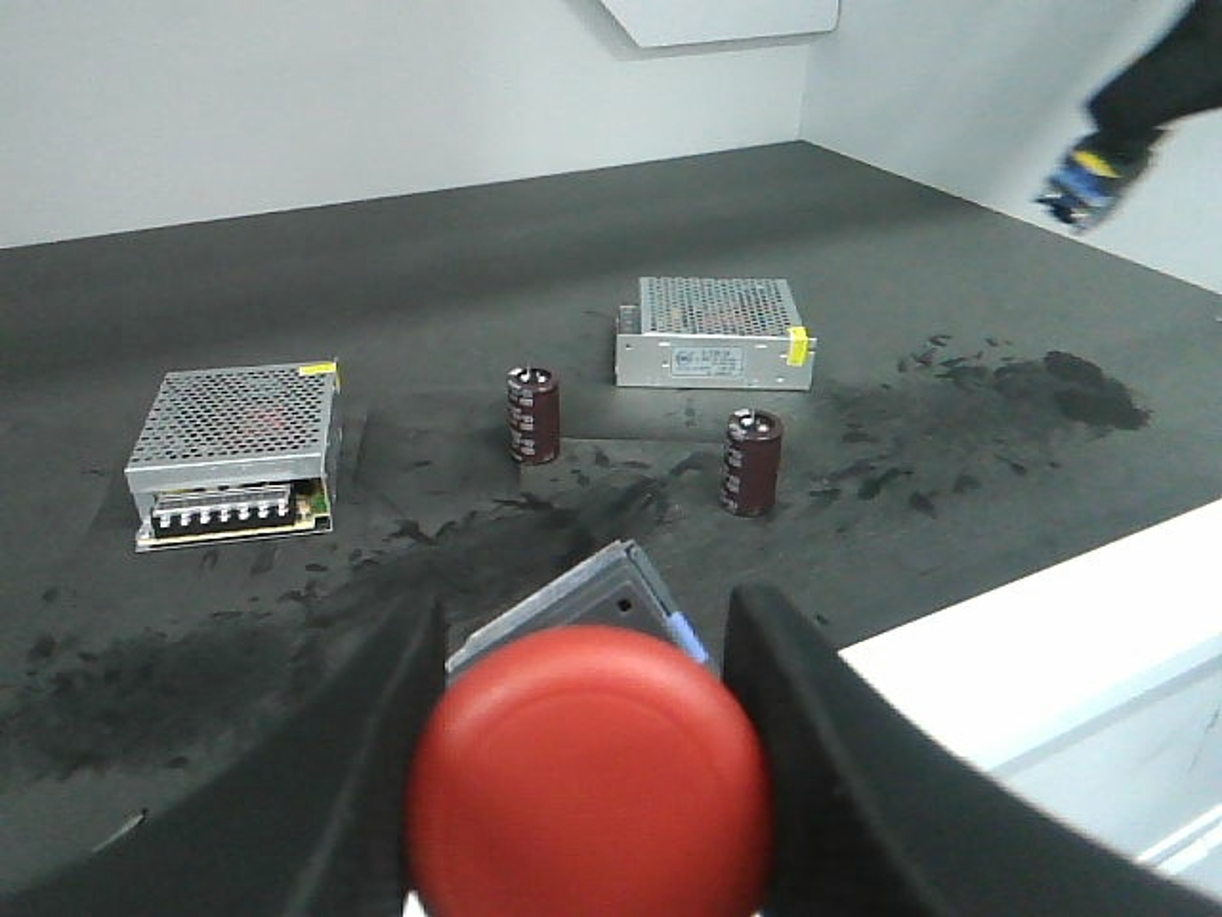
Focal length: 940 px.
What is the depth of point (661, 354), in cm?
61.9
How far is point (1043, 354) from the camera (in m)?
0.677
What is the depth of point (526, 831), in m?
0.085
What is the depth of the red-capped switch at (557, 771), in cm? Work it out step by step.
Actual size ~ 3.4 cm
Edge pixels: (411, 771), (766, 771)
Apparent size = 766 - 411 = 355 px
Depth = focal length * actual size / apparent size = 940 * 3.4 / 355 = 9.0 cm
